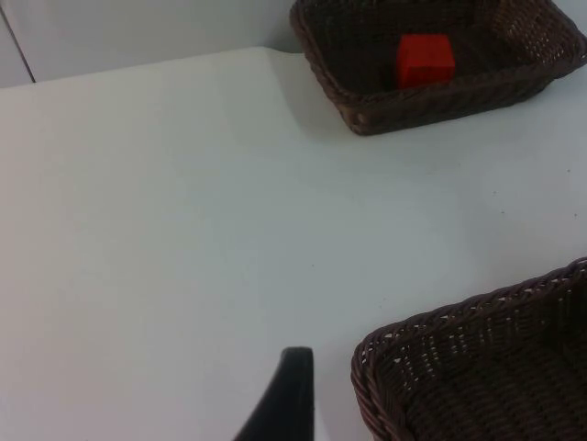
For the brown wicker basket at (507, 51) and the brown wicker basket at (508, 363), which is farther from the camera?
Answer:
brown wicker basket at (507, 51)
